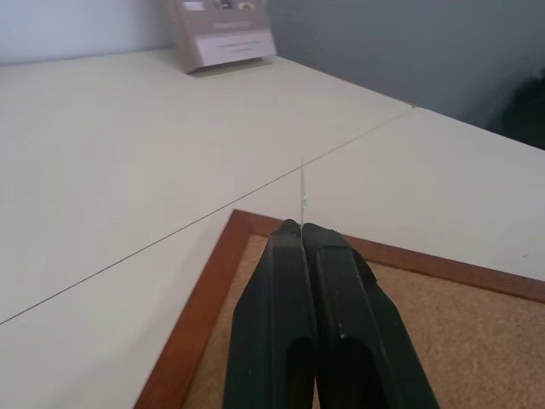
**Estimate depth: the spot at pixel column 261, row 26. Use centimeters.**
Close to 56.1 cm.

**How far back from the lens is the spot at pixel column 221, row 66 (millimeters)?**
That's 548 mm.

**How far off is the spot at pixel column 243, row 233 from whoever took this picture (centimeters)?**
21.7 cm from the camera.

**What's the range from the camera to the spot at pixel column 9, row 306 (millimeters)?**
172 mm, roughly.

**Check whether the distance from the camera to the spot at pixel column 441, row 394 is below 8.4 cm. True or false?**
False

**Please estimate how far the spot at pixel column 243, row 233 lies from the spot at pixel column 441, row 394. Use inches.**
Roughly 5.3 in.

